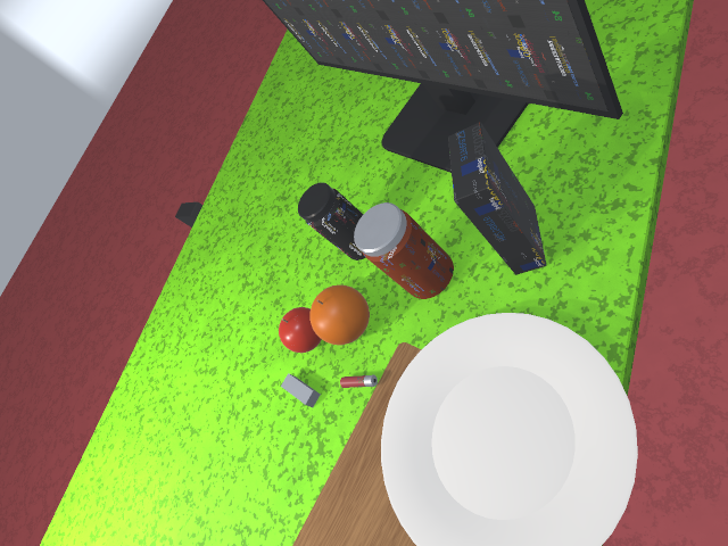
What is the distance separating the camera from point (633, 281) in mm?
542

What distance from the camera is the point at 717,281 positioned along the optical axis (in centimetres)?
124.0

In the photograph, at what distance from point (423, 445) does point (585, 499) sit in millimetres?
177

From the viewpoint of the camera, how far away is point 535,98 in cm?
60.5

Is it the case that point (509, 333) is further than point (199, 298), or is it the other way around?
point (199, 298)

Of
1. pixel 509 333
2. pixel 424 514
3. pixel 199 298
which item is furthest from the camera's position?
pixel 199 298

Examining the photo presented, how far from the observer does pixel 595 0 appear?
2.459ft

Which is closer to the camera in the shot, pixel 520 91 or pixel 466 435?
pixel 466 435

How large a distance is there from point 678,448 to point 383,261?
3.070ft

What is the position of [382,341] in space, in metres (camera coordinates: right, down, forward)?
(0.025, 0.091, 0.695)

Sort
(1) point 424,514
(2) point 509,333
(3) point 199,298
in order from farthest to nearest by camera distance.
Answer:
(3) point 199,298, (2) point 509,333, (1) point 424,514

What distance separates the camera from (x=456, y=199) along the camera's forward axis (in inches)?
20.00

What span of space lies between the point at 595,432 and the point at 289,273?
53.4cm

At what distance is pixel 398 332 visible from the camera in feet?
2.253

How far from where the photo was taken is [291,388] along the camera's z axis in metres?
0.730

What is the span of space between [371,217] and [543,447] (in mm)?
306

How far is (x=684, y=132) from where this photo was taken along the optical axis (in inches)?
57.30

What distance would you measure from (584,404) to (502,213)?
20.2 centimetres

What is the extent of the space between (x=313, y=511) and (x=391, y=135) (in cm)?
57.3

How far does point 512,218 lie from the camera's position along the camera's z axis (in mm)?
532

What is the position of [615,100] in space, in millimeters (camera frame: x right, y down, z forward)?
(252, -172, 525)

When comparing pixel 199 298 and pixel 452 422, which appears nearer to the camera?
pixel 452 422

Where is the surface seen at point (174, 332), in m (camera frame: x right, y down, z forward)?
(-0.358, 0.113, 0.993)
